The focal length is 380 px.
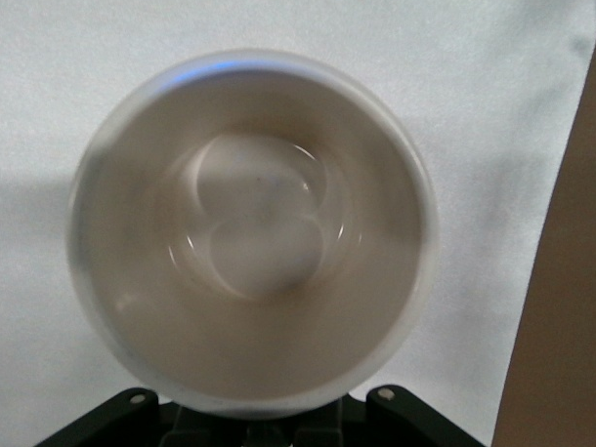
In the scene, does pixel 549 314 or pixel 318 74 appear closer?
pixel 318 74

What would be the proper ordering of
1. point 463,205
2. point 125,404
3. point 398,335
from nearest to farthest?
1. point 125,404
2. point 398,335
3. point 463,205

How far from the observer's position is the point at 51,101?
0.544ft

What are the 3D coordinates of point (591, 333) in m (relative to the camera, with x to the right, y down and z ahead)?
(0.154, 0.058, 0.197)

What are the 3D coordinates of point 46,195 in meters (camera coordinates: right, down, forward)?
(-0.115, -0.013, 0.171)

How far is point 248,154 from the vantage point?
0.161 metres

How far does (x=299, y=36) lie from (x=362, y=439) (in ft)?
0.516

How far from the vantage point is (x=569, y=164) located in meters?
0.184

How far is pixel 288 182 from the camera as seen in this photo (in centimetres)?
16.5

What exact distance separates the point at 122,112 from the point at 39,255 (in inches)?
3.06

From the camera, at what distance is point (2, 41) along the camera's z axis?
16.2 cm

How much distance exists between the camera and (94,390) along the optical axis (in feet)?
0.602

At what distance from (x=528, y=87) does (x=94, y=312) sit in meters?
0.200

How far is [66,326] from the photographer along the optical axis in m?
0.179

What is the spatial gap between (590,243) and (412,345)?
105 mm

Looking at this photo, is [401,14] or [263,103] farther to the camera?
[401,14]

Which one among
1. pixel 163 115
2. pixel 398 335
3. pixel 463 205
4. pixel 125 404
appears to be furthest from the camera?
pixel 463 205

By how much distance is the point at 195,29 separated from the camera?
0.165 metres

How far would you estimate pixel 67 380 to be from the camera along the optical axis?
0.182 meters

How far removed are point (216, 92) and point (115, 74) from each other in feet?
0.215

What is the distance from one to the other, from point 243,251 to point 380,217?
0.062m

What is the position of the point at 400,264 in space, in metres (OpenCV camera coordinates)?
(0.043, 0.017, 0.159)
